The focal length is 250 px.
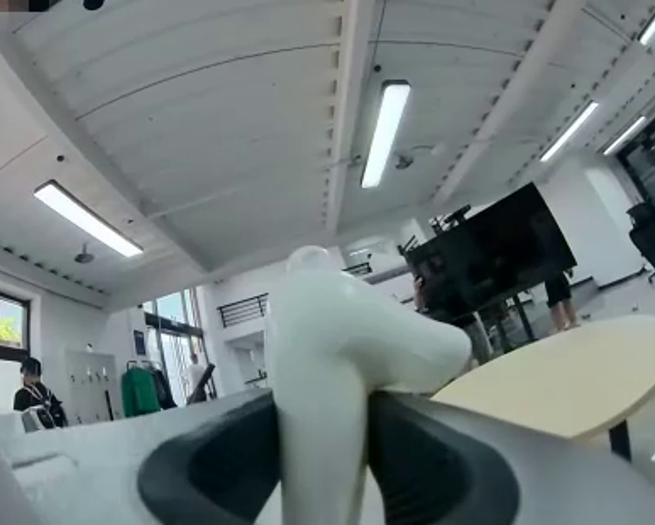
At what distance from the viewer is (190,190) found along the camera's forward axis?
222.5 centimetres

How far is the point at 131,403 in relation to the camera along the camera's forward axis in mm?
3035

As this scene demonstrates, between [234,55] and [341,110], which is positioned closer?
[234,55]

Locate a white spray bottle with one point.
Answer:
(330, 408)

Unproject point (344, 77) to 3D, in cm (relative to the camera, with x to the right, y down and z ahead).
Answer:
(11.6, -130.4, 155.8)

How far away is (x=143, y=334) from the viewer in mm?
4133

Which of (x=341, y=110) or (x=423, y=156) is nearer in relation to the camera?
(x=341, y=110)

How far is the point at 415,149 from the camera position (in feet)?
8.786

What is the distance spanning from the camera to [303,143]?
2.213 meters

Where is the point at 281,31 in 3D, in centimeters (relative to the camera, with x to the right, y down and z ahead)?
(-28.5, -142.4, 124.1)

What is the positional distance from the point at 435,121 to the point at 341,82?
1.335 m

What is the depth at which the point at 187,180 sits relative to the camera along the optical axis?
2.098 m

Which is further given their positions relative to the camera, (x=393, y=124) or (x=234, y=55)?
(x=393, y=124)

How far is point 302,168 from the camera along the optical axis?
2528mm

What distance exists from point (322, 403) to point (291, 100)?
2.123 meters

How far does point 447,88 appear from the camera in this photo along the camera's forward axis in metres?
2.029

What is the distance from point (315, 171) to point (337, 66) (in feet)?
3.822

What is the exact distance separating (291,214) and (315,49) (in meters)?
2.021
